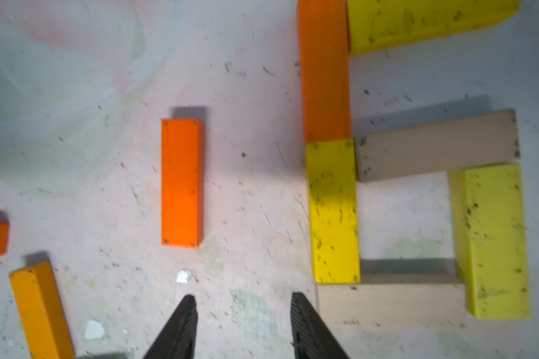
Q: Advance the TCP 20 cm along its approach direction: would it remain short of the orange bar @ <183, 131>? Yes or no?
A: no
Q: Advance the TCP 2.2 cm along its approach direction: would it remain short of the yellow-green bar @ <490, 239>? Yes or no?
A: yes
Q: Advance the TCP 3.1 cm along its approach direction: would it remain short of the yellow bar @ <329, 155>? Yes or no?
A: yes
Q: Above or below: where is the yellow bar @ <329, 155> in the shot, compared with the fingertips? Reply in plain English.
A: In the shot, the yellow bar @ <329, 155> is above the fingertips.
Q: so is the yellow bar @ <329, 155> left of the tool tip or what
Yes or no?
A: no
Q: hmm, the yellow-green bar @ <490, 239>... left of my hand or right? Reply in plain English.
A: To reach the yellow-green bar @ <490, 239>, the hand has to go right.
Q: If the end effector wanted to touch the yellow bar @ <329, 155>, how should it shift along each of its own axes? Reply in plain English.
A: The hand-frame displacement from the fingertips to the yellow bar @ <329, 155> is 5.9 cm right, 3.2 cm up and 7.6 cm forward.
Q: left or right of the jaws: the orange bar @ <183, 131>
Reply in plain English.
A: From the hand's current position, the orange bar @ <183, 131> is to the left.
